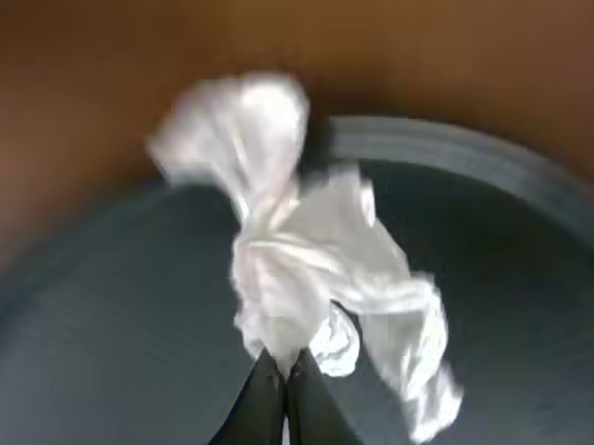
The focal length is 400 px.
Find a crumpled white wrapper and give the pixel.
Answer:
(302, 261)

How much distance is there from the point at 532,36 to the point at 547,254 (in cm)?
8.1

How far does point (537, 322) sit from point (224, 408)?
4.97 inches

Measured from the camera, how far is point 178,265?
14.1 centimetres

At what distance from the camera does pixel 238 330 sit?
14.6 centimetres

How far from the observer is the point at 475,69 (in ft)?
0.477

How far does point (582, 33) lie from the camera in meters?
0.149

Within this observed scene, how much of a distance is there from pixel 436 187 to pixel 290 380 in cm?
9.7

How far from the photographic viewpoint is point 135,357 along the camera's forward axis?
144 mm

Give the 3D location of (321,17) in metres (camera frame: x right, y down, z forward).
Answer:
(0.008, -0.070, 0.137)

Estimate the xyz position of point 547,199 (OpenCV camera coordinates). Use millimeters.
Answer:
(94, -9, 151)

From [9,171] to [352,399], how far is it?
149mm

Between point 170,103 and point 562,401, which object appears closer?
point 170,103

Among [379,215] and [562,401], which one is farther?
[562,401]

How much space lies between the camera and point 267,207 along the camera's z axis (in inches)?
4.73

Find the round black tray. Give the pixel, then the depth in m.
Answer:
(587, 284), 0.158 m

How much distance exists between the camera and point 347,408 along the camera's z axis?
0.156m

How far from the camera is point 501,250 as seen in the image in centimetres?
15.2
